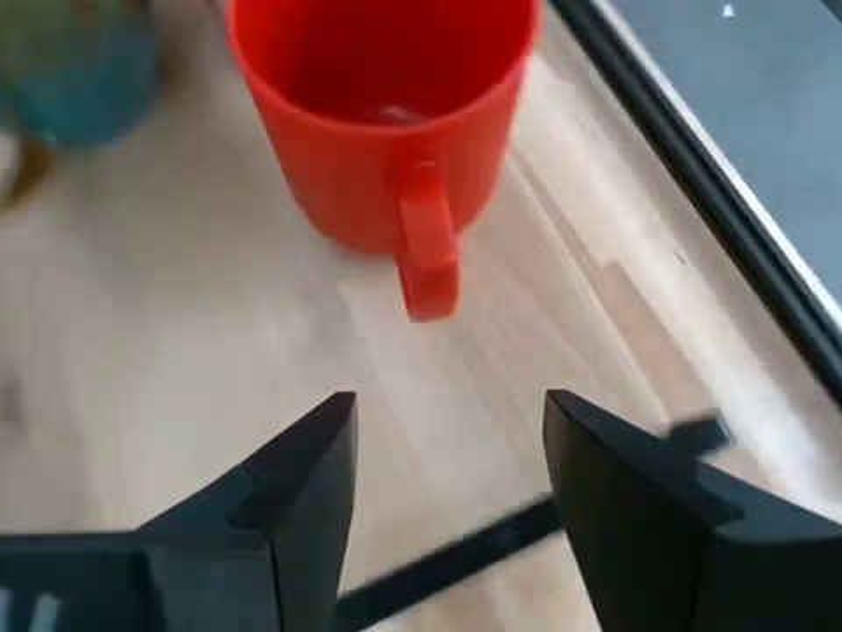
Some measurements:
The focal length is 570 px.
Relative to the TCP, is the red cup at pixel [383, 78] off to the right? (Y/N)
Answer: N
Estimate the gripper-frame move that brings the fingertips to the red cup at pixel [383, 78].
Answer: left 0.7 inches, then up 2.5 inches, then forward 5.1 inches
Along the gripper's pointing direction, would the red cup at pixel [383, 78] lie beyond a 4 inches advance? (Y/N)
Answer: Y
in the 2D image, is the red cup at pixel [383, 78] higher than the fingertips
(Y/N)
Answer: Y
